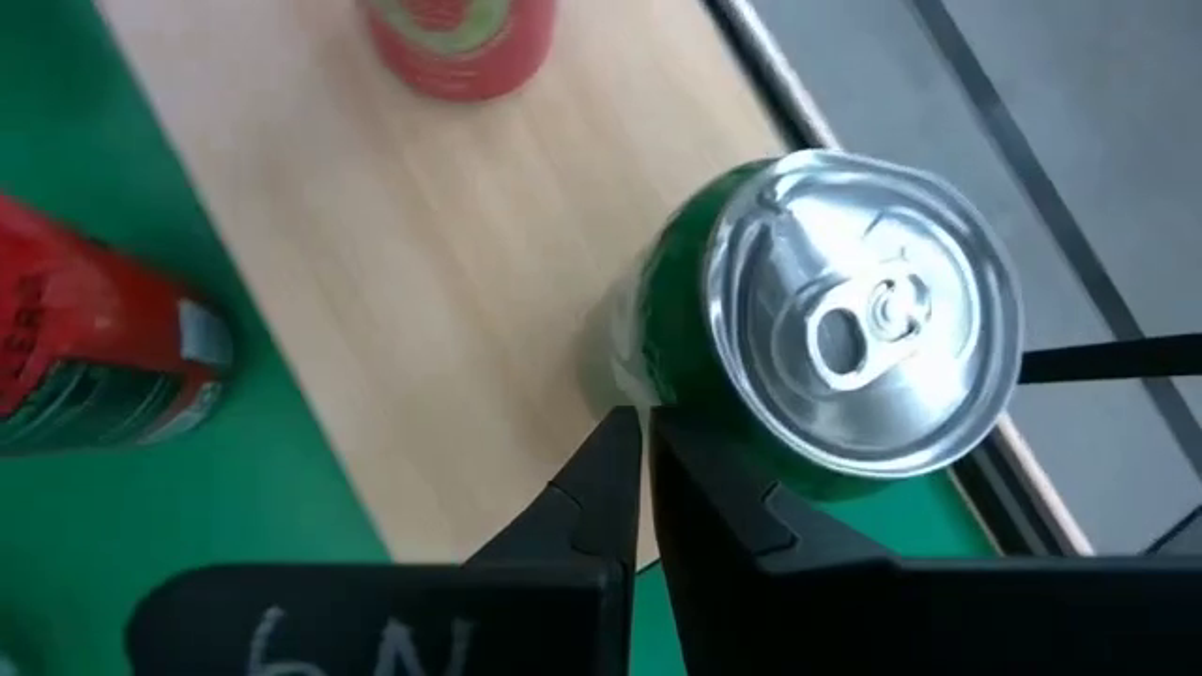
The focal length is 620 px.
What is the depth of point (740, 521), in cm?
6.7
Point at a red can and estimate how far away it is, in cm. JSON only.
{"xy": [464, 47], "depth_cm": 17.6}
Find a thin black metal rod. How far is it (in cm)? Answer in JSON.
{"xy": [1150, 357], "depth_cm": 15.2}
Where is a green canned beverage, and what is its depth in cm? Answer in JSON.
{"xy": [819, 318], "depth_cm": 10.3}
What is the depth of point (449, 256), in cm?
20.7
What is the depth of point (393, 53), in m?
0.194
